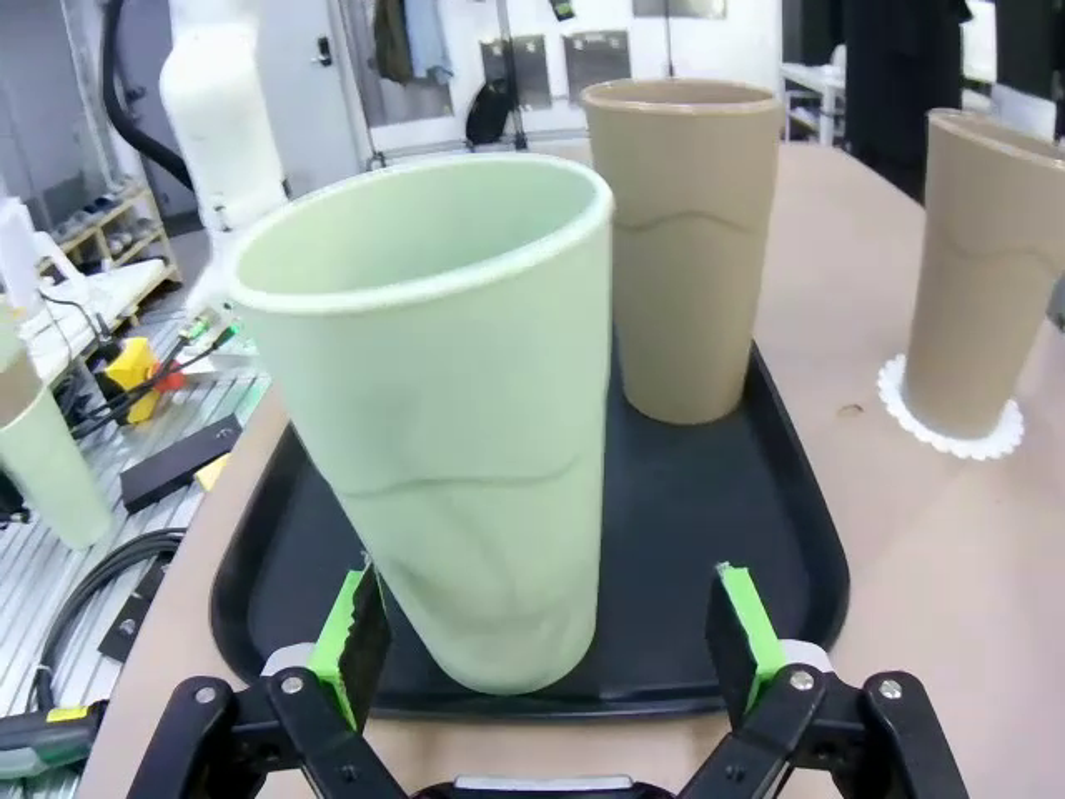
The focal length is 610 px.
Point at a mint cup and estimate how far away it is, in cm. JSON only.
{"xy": [423, 303], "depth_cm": 9.3}
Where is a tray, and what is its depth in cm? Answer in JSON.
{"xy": [704, 495], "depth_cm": 26.2}
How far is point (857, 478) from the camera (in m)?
0.262
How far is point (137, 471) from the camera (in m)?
0.528
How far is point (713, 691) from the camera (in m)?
0.188
